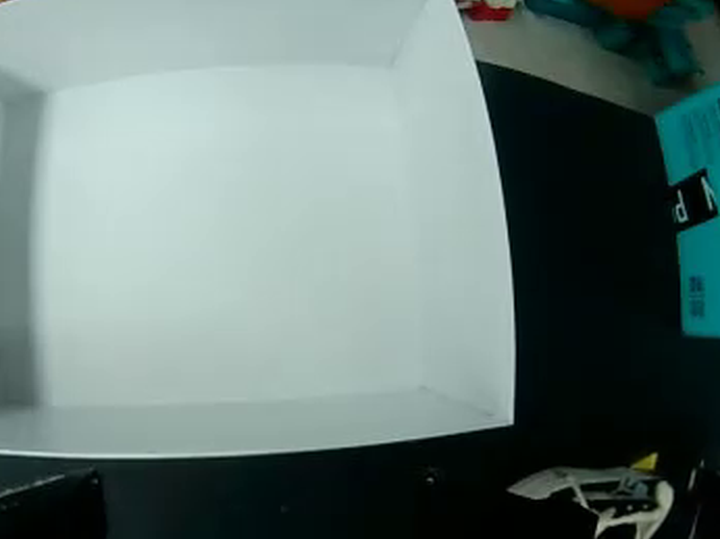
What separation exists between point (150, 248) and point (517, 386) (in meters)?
0.34

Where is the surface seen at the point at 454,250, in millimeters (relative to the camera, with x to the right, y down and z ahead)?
(64, -13, 294)

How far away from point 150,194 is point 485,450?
36.6cm

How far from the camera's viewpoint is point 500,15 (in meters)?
1.36

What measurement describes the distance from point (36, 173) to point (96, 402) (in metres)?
0.21

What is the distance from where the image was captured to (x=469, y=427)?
21.7cm

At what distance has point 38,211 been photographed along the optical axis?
0.30 meters

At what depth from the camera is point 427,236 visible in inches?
13.40

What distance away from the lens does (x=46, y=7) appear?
0.21 meters

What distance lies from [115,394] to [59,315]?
0.08m

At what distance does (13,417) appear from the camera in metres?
0.23

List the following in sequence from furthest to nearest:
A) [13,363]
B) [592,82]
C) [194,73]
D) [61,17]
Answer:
[592,82], [194,73], [13,363], [61,17]

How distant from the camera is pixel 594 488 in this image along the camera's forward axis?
35.2 cm

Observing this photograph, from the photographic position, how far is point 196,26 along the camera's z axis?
0.943 ft

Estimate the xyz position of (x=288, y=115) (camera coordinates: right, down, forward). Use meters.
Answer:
(-0.056, -0.133, 0.358)

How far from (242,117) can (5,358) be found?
11.60 inches

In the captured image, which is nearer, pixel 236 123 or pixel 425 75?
pixel 425 75

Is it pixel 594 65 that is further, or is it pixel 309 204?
pixel 594 65

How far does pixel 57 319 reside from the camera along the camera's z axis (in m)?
0.29

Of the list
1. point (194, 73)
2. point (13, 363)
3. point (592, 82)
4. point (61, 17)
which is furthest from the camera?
point (592, 82)

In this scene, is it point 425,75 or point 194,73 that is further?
point 194,73

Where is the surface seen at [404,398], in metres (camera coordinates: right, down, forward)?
(0.035, 0.092, 0.311)

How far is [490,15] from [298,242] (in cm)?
145.9
